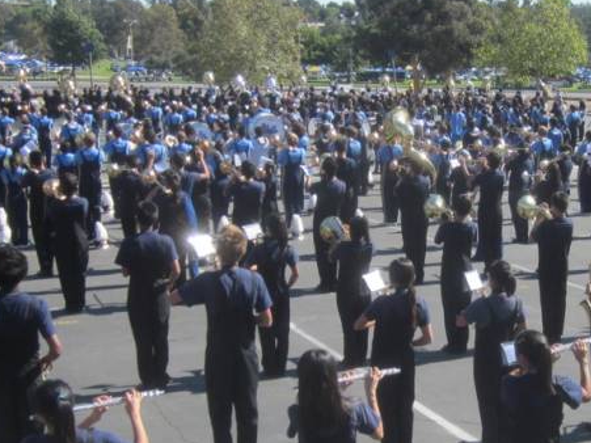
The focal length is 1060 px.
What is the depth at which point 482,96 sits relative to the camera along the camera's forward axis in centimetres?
5034

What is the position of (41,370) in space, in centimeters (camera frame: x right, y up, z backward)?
(-173, -103, -753)

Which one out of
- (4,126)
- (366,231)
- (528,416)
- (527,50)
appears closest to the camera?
(528,416)

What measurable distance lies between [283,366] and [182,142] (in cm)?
1374

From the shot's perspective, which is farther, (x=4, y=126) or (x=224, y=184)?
(x=4, y=126)

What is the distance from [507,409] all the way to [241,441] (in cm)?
253

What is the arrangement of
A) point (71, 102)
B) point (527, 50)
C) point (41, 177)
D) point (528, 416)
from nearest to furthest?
point (528, 416) → point (41, 177) → point (71, 102) → point (527, 50)

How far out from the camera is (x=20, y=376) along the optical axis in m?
7.42

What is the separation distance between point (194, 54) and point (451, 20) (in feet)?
60.9

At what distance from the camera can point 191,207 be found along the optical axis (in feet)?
48.7

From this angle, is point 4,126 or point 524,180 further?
point 4,126

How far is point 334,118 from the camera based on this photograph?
36955mm

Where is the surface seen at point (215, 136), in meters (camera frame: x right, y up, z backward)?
(-1.95, 2.08, -26.92)

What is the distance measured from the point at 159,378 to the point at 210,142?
445 inches

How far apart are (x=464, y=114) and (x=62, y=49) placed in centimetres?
5013

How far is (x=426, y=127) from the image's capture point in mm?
31615

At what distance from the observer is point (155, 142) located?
76.2 ft

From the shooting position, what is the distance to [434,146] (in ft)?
76.7

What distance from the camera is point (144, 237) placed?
413 inches

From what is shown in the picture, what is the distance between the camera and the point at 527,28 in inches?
2008

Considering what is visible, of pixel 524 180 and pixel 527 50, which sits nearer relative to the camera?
pixel 524 180

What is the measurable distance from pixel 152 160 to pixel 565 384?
13.2m

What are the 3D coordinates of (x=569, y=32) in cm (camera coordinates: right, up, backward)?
(1338, 931, -5132)
